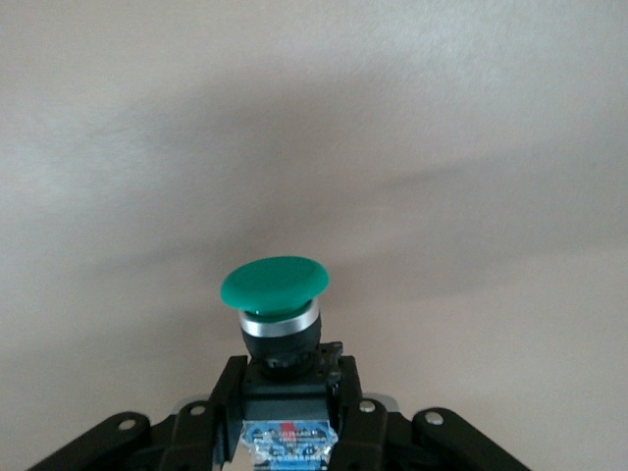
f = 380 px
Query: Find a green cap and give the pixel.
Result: (275, 283)
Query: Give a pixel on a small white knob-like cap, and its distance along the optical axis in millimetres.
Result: Not in view.
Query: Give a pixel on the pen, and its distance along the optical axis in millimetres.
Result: Not in the image.
